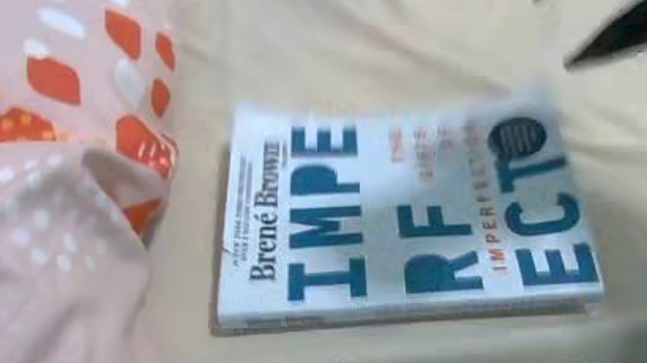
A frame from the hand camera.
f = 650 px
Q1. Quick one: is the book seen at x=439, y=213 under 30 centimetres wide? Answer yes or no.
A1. yes

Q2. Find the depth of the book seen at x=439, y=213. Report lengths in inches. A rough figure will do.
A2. about 14 inches

